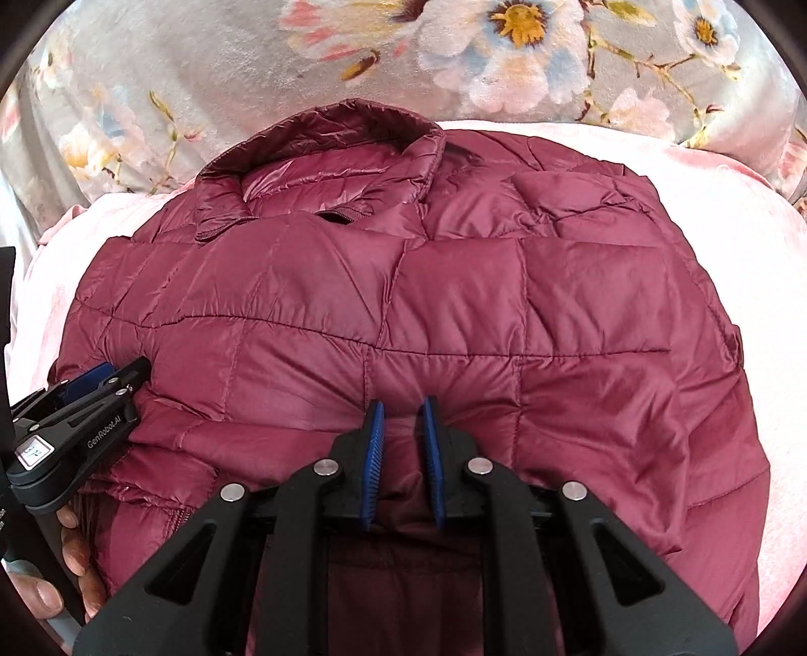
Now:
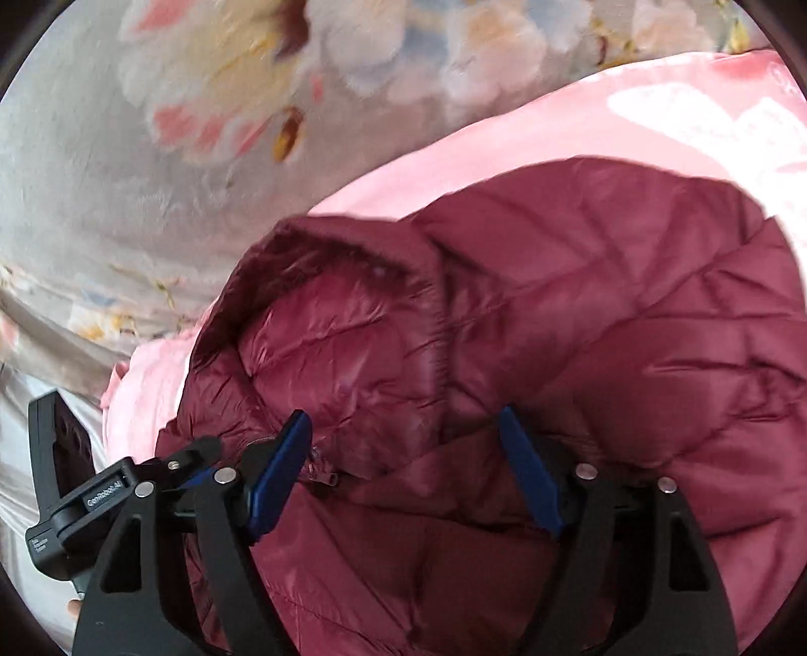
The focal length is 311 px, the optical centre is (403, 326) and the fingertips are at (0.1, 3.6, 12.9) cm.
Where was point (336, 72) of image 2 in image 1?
[416, 47]
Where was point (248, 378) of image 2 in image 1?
[244, 202]
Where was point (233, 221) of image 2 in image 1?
[278, 105]
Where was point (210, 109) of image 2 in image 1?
[332, 21]
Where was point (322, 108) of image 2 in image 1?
[393, 62]
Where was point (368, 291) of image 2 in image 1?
[383, 159]
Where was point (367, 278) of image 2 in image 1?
[385, 154]
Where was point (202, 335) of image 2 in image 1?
[223, 156]
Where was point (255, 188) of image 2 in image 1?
[313, 89]
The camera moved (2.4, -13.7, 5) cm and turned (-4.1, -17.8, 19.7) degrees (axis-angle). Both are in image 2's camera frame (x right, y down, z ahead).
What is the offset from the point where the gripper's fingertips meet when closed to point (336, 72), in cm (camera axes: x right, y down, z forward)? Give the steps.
Same point in image 1: (416, 47)
Lens distortion: too large to triangulate
Depth by eye ≈ 16.4 cm
Right of the camera ≈ -4.8 cm
Down from the camera ≈ -18.3 cm
Offset = (right, down, depth) − fingertips = (-4.8, -18.3, 16.4) − (0.1, 3.6, 12.9) = (-4.9, -21.9, 3.5) cm
Between the fingers? no
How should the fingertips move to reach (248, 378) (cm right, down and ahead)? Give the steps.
Same point in image 1: (244, 202)
Lens distortion: too large to triangulate
Depth by eye ≈ 22.7 cm
Right of the camera ≈ -12.5 cm
Down from the camera ≈ 4.2 cm
Offset = (right, down, depth) − fingertips = (-12.5, 4.2, 22.7) − (0.1, 3.6, 12.9) = (-12.6, 0.6, 9.8) cm
Between the fingers? no
